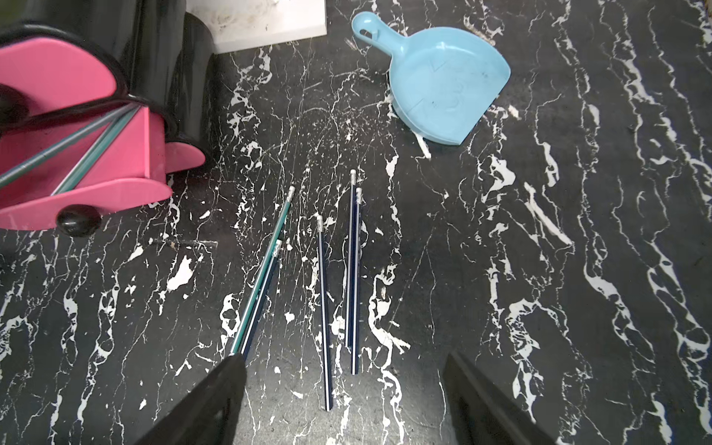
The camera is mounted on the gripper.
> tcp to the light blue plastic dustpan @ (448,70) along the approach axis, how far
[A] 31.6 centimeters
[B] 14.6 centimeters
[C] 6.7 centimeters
[A]
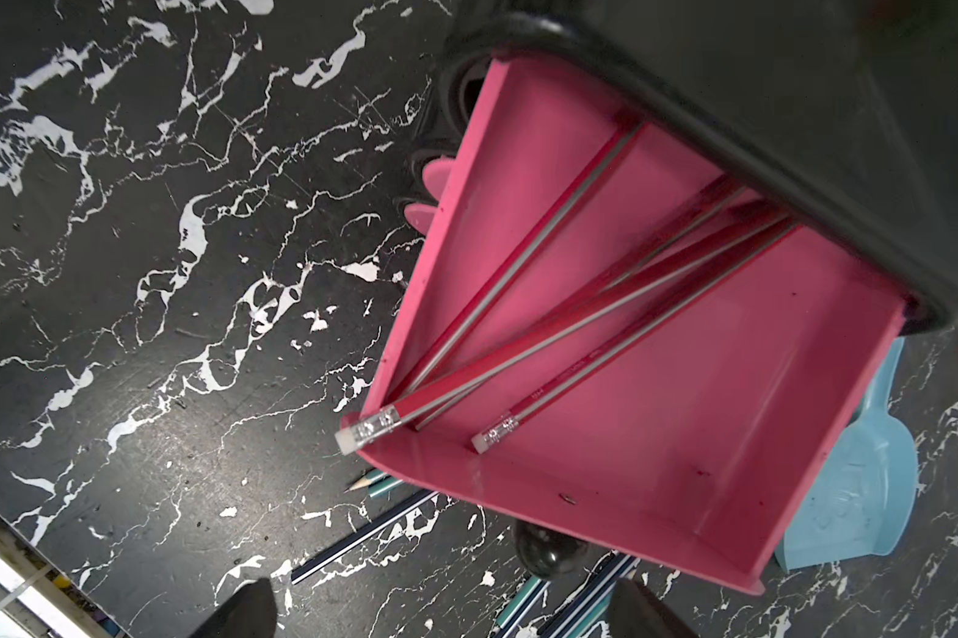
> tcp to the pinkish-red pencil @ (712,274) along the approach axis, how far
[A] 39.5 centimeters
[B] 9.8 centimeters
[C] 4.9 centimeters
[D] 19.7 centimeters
[B]
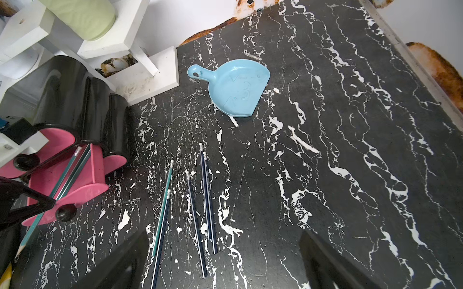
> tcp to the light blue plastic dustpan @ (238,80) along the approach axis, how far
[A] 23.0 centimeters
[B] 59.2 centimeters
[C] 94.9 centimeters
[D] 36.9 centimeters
[D]
